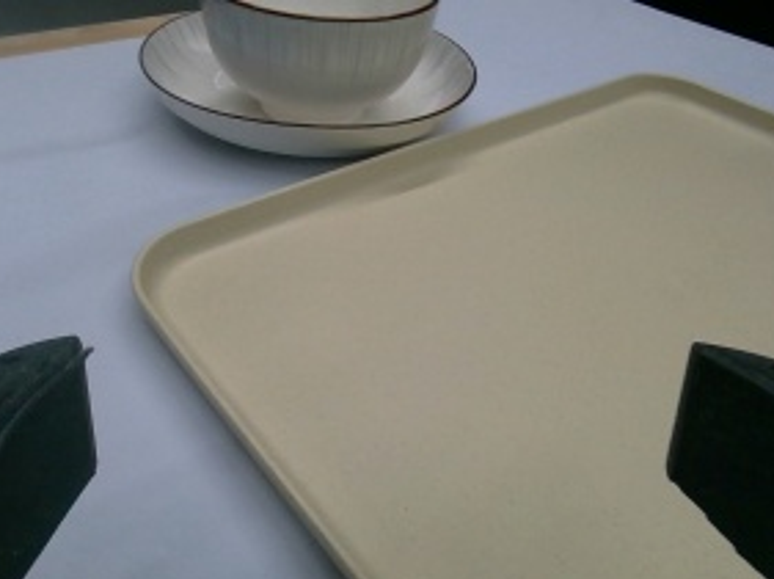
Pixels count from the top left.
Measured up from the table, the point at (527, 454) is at 0.0cm.
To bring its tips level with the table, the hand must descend 7.0cm.
